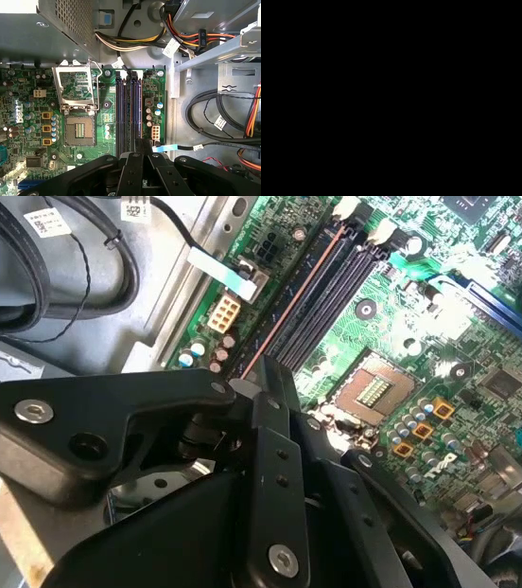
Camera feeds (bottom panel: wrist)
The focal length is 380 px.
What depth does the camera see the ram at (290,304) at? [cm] approximately 16.9 cm
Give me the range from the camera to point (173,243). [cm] approximately 20.0 cm
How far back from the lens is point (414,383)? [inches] approximately 9.0 in
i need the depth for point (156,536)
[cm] approximately 6.5 cm
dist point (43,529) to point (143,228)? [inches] approximately 6.9 in
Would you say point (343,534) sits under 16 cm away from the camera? yes
